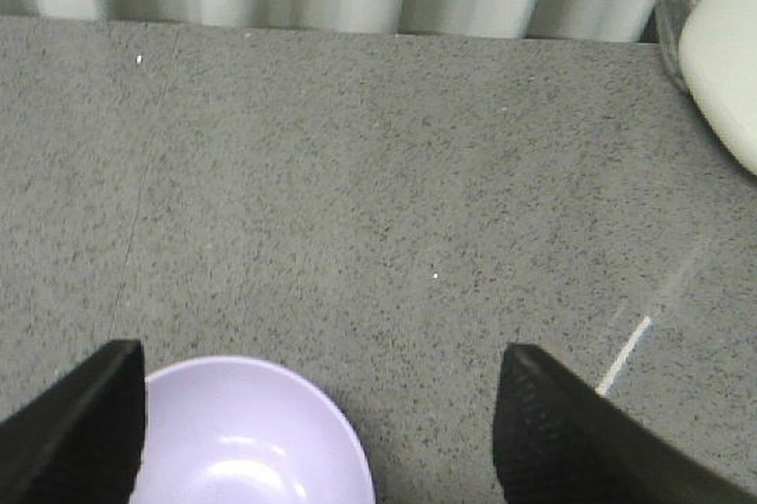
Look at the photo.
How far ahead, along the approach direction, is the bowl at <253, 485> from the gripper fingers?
17.0 centimeters or so.

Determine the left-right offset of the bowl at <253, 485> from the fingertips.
3.4 centimeters to the left to line up with the bowl at <253, 485>.

